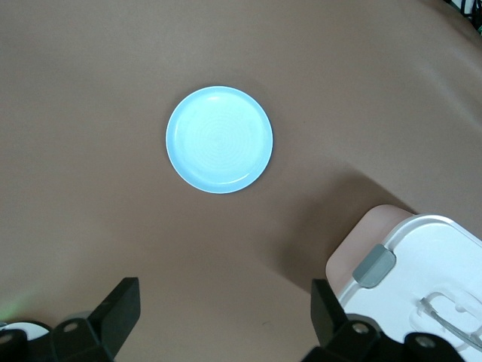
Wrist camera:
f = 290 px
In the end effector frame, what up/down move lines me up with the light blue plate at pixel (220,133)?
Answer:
You need 12.0 cm up.
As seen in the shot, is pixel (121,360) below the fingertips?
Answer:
Yes.
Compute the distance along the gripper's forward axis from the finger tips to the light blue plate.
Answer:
36.6 cm forward.
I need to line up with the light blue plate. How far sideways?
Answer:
I'd say 3.1 cm to the left.
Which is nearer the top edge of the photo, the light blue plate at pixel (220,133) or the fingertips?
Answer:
The light blue plate at pixel (220,133) is nearer the top of the photo than the fingertips.
